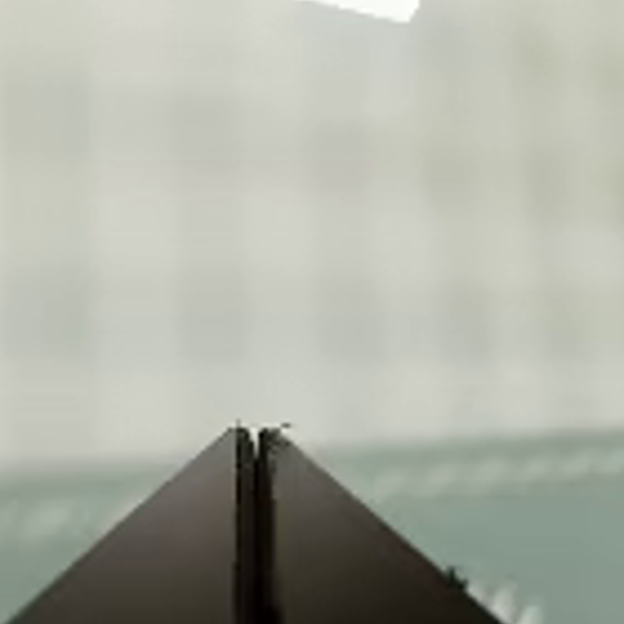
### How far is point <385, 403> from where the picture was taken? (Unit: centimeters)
50.6 cm

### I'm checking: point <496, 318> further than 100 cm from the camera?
no

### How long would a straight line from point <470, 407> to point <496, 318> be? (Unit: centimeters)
5.2 cm

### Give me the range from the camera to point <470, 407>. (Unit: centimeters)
53.7 cm

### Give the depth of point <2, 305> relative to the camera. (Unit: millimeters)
405 mm

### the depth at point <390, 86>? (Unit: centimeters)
53.6 cm

